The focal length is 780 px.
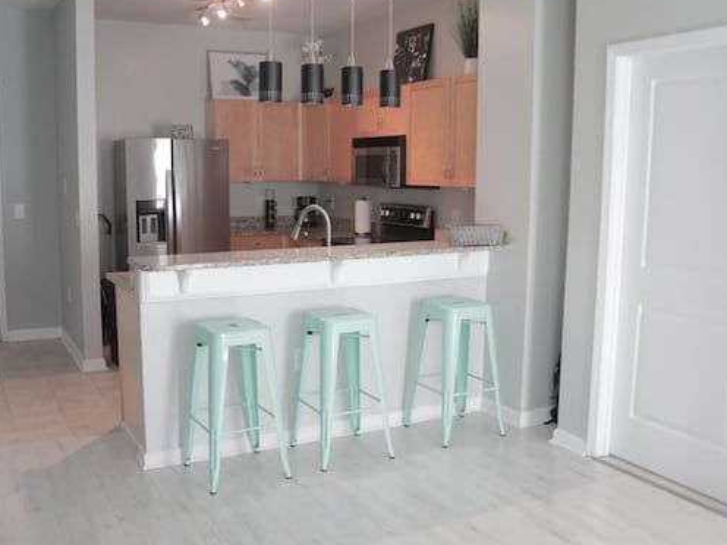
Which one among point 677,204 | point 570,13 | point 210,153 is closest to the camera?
point 677,204

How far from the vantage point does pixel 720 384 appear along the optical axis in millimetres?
3326

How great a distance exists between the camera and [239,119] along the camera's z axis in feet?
22.0

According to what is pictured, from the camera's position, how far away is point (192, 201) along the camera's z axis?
6.03 meters

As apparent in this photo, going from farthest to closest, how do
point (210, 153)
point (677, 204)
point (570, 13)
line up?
point (210, 153), point (570, 13), point (677, 204)

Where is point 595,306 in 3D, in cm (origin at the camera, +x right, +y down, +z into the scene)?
(114, 17, 382)

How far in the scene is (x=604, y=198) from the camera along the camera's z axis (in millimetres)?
3714

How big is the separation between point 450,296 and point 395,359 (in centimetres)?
47

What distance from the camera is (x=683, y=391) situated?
350cm

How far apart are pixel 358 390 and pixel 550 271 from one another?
1236 millimetres

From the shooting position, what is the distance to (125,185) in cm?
586

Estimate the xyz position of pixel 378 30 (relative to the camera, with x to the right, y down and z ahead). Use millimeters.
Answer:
(125, -1990, 6367)

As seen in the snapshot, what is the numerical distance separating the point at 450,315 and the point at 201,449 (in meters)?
1.43

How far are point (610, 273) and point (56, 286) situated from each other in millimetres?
4598

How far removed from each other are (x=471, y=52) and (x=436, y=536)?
302 cm

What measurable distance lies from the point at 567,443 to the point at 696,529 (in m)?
0.94

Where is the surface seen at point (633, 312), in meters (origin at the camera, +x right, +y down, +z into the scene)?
(1.28, 0.19, 3.71)

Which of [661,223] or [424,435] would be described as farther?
[424,435]

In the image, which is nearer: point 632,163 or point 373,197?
point 632,163

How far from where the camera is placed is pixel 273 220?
729cm

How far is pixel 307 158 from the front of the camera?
275 inches

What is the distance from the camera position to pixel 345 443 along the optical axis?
4.06 m

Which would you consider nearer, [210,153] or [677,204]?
[677,204]
